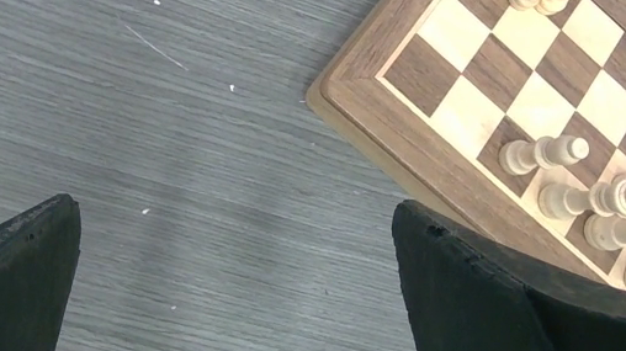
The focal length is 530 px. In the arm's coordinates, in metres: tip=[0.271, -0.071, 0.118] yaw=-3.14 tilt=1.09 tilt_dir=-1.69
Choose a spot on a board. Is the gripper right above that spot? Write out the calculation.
Board: pixel (463, 74)
Going straight down, the gripper lands at: (185, 230)
Gap right in the image ~ 0.132 m
Gap up in the image ~ 0.077 m
Image right, in the arm's axes = (cos(yaw), sin(yaw)) = (cos(-3.14), sin(-3.14)) = (-1.000, -0.002)
Image up, in the arm's axes = (-sin(yaw), cos(yaw)) = (0.002, -1.000)
Move = gap right * image right + gap up * image up = 0.132 * (-1.000, -0.002) + 0.077 * (0.002, -1.000) = (-0.132, -0.077) m
New position = tip + move = (0.271, -0.071) + (-0.132, -0.077) = (0.139, -0.148) m
Length of the move = sqrt((-0.132)**2 + (-0.077)**2) = 0.153 m
Lined up (within 0.02 m)? 0.153 >= 0.02, so no
